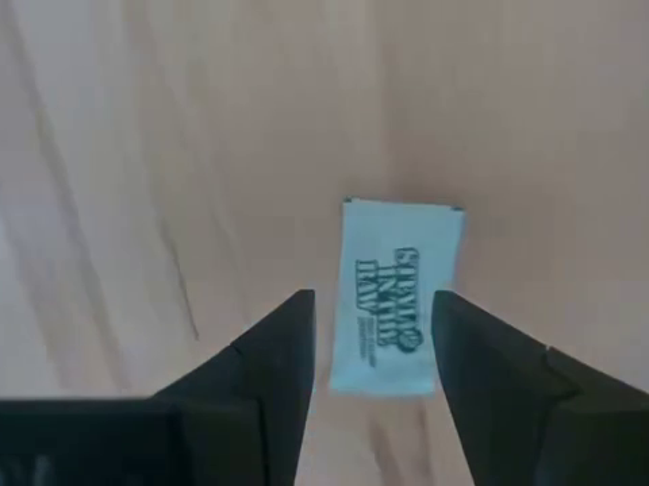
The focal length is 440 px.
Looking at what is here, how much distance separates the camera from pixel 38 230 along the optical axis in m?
0.13

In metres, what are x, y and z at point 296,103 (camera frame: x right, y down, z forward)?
(-0.007, -0.036, 0.113)

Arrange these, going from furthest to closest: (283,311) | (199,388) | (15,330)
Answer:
(15,330)
(283,311)
(199,388)

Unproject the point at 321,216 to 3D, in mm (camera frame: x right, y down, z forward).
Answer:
(-1, -7, 120)

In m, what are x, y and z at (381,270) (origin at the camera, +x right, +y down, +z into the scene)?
(0.016, 0.008, 0.123)

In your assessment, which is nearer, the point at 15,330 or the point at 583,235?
the point at 583,235

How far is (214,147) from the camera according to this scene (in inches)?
4.65

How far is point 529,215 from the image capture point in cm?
11.5

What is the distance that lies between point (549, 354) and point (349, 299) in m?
0.06

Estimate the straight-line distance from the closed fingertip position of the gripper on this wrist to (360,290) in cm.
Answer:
1.7

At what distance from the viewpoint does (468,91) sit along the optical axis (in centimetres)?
10.9

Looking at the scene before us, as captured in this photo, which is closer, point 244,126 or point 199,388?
point 199,388

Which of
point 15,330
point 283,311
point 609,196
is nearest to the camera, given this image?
point 283,311

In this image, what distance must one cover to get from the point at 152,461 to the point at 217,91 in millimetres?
99

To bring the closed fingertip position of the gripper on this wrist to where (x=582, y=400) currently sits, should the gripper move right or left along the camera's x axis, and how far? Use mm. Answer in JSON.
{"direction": "right", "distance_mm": 20}

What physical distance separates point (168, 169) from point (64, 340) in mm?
66

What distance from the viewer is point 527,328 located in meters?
0.12

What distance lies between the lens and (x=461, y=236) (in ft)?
0.39

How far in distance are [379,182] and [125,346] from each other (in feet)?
0.30

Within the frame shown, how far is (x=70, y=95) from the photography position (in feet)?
0.39

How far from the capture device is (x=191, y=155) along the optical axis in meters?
0.12

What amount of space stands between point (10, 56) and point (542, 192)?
0.14 m

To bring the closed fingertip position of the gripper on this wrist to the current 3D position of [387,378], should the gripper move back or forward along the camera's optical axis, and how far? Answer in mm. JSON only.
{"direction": "forward", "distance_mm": 22}

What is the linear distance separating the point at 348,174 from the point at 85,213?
0.08 m

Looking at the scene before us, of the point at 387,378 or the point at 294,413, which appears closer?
the point at 294,413

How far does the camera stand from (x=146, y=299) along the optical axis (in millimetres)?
132

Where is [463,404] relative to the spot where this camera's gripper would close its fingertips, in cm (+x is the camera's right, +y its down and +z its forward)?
(1.4, 1.4, -2.2)
